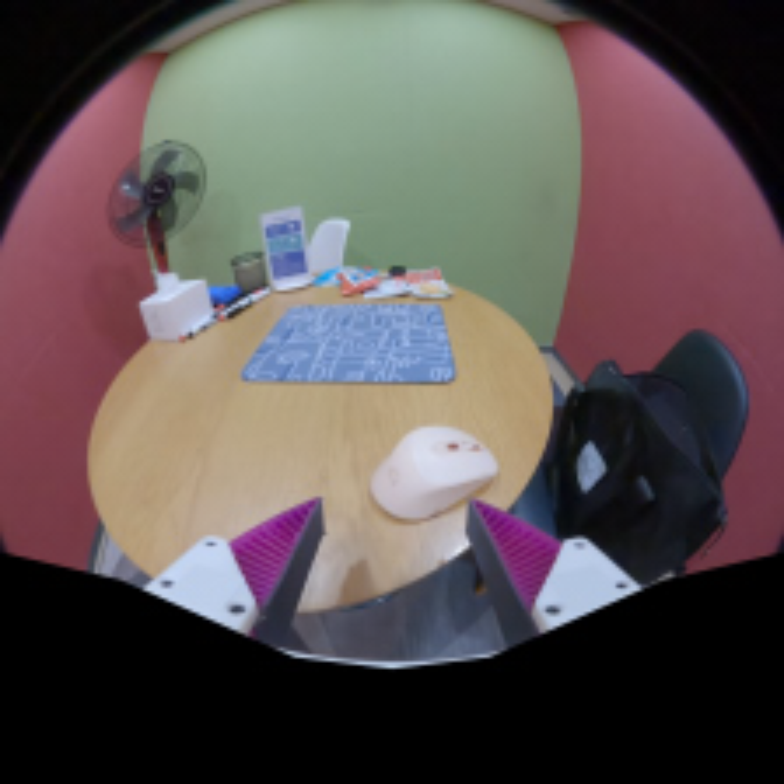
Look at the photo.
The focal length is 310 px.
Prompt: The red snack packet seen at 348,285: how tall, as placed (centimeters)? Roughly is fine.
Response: 2 cm

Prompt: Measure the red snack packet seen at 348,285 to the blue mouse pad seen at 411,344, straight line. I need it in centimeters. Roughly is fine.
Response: 27 cm

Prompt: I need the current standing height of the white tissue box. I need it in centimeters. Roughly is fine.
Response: 11 cm

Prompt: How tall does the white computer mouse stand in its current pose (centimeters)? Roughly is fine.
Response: 4 cm

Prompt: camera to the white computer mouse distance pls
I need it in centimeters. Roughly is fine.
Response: 23 cm

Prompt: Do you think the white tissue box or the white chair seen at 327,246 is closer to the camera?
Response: The white tissue box

